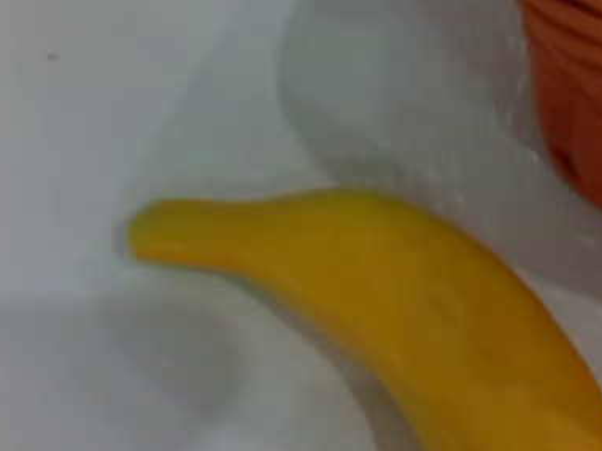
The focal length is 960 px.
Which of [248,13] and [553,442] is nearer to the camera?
[553,442]

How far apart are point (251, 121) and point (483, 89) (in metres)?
0.061

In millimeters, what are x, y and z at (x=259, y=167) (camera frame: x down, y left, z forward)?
(-14, 10, 236)

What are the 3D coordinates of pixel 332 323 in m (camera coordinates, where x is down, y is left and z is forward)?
(0.020, -0.007, 0.199)

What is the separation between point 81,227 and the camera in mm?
227

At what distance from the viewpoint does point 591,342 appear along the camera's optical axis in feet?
0.748

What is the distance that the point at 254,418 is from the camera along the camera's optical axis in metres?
0.215

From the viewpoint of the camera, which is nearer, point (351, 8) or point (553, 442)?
point (553, 442)

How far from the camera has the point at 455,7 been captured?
0.257 metres

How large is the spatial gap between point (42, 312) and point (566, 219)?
0.415ft

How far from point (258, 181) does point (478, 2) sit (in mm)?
79

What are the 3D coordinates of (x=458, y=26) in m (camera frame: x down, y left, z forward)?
(-0.053, -0.042, 0.255)

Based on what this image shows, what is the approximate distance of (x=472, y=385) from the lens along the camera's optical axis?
0.612 feet

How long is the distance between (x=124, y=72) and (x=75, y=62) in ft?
0.040

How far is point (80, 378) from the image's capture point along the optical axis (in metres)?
0.215

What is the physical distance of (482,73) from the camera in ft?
0.822

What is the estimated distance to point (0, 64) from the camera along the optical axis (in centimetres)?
24.0

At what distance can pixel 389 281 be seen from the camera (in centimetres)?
19.3

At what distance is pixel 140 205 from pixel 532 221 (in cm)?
9.5

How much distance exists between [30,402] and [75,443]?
13mm
